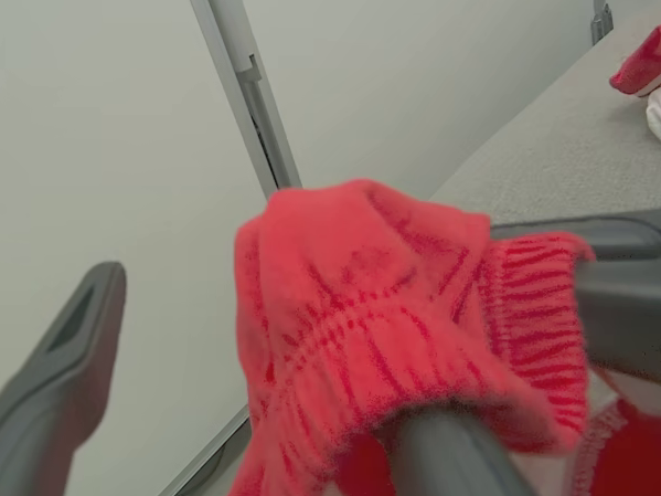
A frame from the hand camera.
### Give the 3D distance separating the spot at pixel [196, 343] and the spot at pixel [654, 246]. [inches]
24.7 inches

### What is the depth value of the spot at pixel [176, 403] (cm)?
66.5 centimetres

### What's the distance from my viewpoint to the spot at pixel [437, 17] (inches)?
37.8 inches

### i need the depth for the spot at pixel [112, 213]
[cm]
56.8 centimetres

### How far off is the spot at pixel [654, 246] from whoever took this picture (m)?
0.108 metres

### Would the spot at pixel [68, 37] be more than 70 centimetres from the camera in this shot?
No

